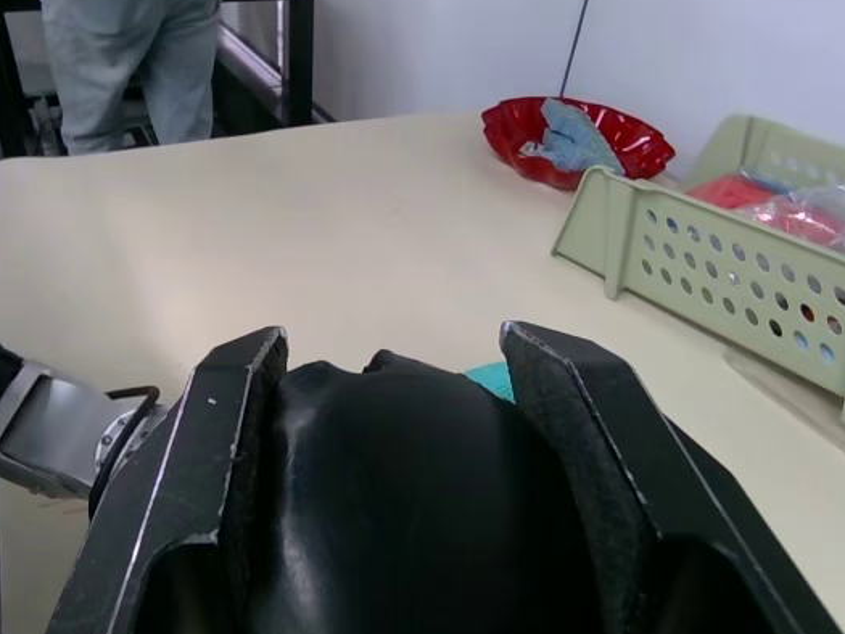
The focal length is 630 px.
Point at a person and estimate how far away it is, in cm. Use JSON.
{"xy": [131, 7], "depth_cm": 111.2}
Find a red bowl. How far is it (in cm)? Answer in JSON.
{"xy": [577, 144], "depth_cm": 75.3}
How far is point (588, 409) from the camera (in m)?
0.070
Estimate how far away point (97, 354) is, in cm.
49.9
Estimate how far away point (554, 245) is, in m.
0.607
